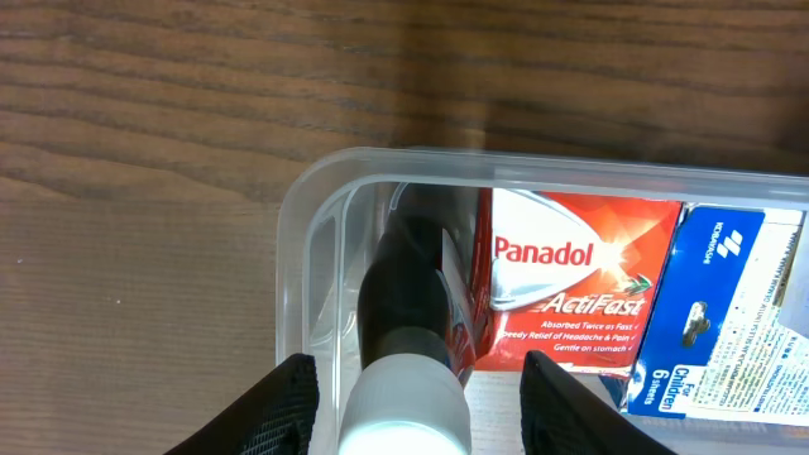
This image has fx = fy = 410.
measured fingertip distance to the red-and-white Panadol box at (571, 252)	3.4 in.
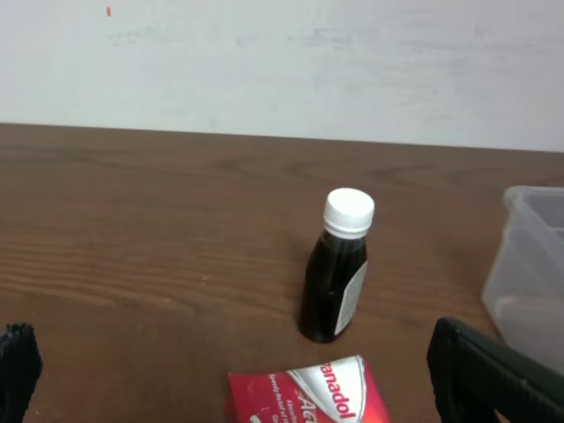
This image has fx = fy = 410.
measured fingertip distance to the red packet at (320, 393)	6.4 in.
